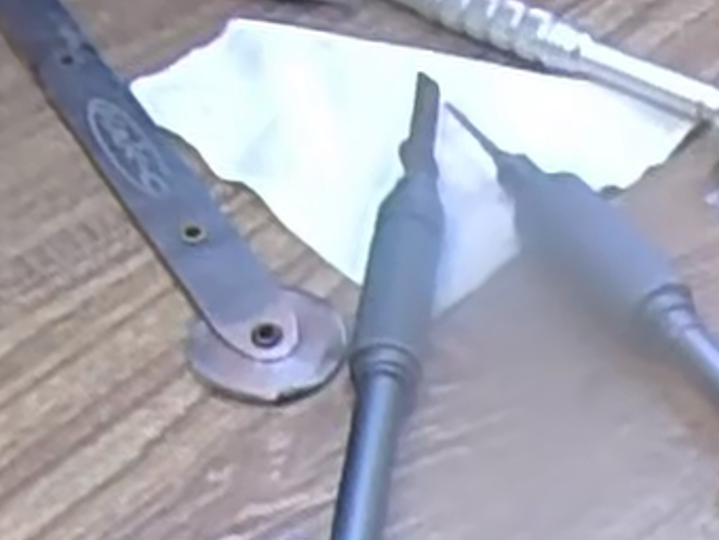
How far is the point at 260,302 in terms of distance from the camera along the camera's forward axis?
0.963 feet

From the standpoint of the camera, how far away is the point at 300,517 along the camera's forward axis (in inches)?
10.36

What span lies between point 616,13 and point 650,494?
133mm

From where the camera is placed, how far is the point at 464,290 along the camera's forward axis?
0.292 meters

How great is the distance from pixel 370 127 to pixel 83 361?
2.92 inches

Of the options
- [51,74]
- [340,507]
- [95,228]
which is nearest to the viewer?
[340,507]

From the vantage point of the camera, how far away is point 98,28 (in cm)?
35.7

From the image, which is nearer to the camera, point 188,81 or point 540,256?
point 540,256

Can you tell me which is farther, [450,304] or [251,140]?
[251,140]

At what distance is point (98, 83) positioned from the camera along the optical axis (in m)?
0.340

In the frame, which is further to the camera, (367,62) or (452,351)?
(367,62)

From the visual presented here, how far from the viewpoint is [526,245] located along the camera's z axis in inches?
11.64

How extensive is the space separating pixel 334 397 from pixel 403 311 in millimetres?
22

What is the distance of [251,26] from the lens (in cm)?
35.1

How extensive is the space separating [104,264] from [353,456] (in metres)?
0.070

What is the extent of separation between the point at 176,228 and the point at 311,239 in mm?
25

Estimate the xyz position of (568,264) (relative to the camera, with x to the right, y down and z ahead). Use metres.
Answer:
(0.038, -0.001, 0.290)

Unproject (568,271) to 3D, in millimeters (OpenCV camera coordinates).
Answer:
(38, 0, 290)

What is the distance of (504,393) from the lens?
0.915ft

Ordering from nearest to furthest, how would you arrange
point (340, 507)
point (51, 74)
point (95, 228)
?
point (340, 507), point (95, 228), point (51, 74)

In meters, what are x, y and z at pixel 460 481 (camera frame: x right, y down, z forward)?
(0.017, 0.035, 0.267)

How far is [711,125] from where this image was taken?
12.47 inches
